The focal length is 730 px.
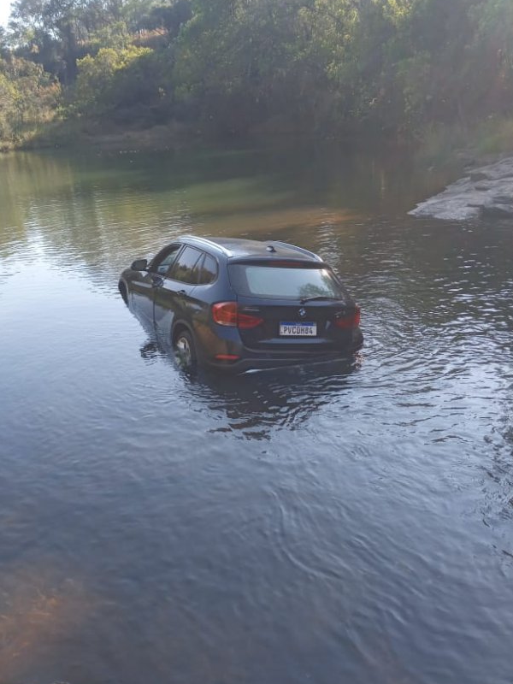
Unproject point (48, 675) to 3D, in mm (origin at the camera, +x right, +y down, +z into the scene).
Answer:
(-1158, 1849, 4149)

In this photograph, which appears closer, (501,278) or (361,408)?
(361,408)

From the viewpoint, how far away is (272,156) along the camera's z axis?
44518mm

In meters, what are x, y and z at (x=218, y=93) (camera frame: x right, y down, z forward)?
(-3.43, -22.43, 65.36)

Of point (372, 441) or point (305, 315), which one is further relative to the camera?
point (305, 315)

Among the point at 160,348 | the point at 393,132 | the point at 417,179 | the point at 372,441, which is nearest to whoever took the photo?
the point at 372,441

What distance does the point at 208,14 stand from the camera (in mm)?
63220

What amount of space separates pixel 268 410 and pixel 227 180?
26.9 m

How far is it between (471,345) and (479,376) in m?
1.17

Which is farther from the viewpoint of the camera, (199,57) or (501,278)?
(199,57)

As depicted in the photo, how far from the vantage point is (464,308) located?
449 inches

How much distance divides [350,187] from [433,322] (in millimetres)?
17601

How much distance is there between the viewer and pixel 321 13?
50630 millimetres

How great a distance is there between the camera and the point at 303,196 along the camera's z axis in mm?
26194

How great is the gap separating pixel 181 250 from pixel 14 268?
834 cm

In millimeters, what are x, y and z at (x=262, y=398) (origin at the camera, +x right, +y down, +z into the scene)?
(70, 621, 8072)

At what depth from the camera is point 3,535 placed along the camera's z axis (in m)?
5.58

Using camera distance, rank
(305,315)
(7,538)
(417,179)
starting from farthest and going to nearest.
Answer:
(417,179), (305,315), (7,538)

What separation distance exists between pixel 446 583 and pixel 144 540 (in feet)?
7.02

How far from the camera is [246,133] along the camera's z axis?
218ft

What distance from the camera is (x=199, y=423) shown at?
7509mm

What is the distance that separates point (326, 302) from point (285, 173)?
2680 cm

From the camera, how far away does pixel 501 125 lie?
30336 millimetres
